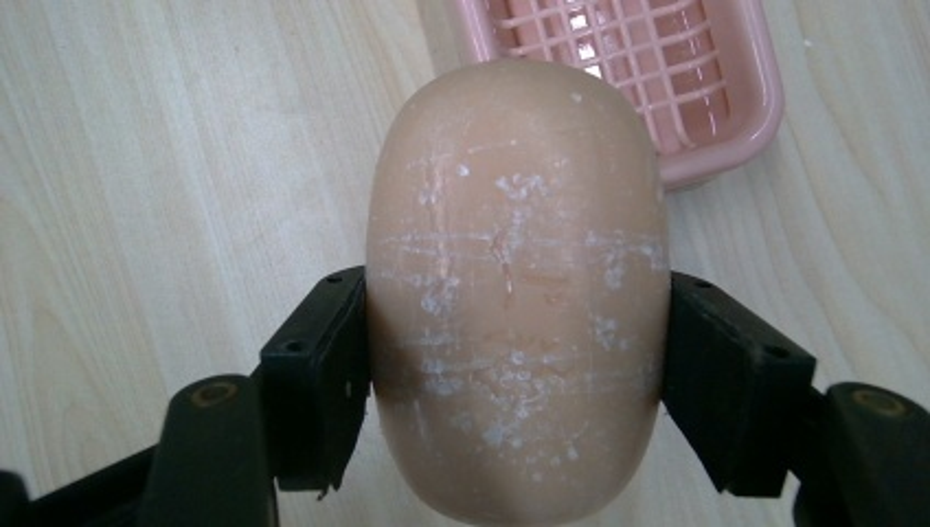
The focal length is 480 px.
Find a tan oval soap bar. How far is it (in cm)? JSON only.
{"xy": [518, 271], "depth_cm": 7.4}
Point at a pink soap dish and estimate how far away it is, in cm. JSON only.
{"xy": [678, 51], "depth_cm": 15.9}
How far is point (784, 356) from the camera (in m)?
0.067
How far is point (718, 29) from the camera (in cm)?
14.5
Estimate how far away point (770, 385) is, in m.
0.065
